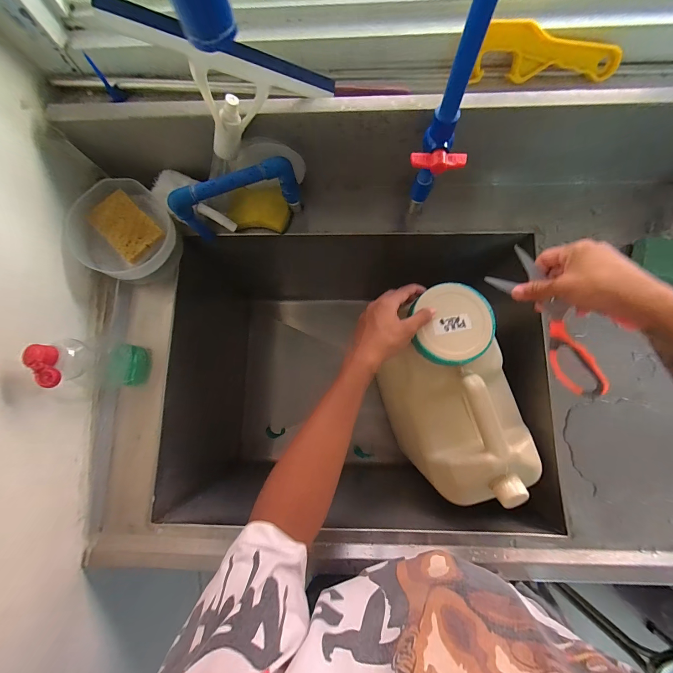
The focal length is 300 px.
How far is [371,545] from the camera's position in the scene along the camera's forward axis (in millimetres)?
428

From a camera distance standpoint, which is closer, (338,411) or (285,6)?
(338,411)

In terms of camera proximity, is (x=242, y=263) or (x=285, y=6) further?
(x=242, y=263)

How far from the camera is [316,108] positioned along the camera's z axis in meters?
0.382

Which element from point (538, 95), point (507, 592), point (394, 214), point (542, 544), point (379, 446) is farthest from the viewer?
point (379, 446)

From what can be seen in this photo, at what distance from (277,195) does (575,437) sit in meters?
0.593

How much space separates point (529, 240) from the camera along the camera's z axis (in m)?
0.503

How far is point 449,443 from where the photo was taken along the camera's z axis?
1.516 feet

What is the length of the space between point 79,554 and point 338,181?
0.686 m

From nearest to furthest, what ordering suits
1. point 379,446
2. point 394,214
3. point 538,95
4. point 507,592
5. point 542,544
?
1. point 507,592
2. point 538,95
3. point 542,544
4. point 394,214
5. point 379,446

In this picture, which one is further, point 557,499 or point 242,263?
point 242,263

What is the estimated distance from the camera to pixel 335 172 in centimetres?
49.8

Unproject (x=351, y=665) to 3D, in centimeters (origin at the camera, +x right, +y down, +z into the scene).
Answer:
(1.1, 24.4, 22.3)

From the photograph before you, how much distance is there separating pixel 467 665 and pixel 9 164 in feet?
2.357

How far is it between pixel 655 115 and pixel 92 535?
3.289ft

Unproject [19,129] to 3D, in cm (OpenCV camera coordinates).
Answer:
(-42.2, -27.5, 40.1)

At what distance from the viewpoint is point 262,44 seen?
380 millimetres

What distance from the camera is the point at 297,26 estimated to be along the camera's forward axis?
39.1 centimetres

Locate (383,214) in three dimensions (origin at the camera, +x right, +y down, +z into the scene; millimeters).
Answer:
(90, -235, 582)

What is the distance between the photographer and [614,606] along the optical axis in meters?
0.983

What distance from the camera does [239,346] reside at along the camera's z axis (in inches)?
32.87

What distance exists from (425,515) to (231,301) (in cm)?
67.8

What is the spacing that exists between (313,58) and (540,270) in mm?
415
